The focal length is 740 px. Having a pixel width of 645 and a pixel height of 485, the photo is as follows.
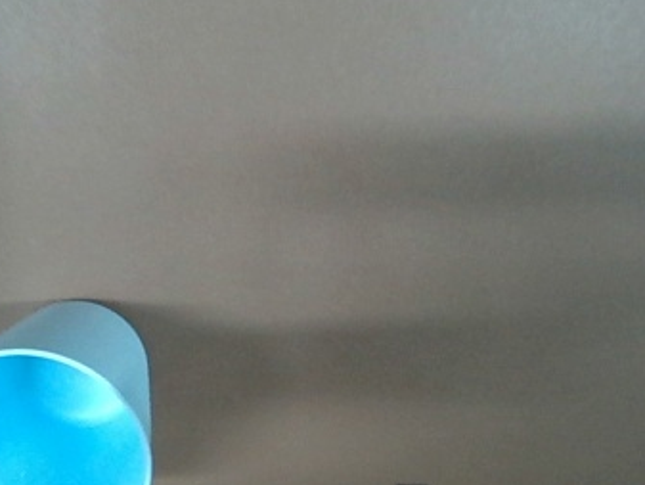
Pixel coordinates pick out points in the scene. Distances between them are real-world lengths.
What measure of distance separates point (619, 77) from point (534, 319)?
0.103m

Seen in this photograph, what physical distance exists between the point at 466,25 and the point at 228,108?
9.7 cm

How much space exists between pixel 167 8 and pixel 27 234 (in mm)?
105

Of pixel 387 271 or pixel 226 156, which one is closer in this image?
pixel 226 156

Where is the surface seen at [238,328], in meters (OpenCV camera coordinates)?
(-0.036, 0.036, 0.308)

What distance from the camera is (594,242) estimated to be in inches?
12.74

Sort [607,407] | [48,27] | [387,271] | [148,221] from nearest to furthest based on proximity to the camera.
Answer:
1. [48,27]
2. [148,221]
3. [387,271]
4. [607,407]

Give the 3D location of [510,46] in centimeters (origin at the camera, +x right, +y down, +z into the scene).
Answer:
(7.2, -7.6, 30.0)

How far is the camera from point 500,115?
12.02 inches

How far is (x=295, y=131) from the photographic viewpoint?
0.294 meters

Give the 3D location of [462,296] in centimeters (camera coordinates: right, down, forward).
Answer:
(5.7, 2.2, 32.0)

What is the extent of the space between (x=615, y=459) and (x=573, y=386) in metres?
0.042

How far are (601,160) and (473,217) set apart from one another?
0.183ft

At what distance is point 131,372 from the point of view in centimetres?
25.0

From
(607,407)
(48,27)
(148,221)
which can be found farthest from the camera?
(607,407)

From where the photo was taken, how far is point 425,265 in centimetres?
31.5

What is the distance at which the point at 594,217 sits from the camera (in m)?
0.321

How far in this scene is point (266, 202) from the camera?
29.8 centimetres

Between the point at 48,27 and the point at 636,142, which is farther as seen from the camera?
the point at 636,142

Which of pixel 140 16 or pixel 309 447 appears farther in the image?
pixel 309 447

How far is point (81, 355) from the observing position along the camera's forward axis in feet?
0.732

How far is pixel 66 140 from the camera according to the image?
0.920 ft

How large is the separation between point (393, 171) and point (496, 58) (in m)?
0.059
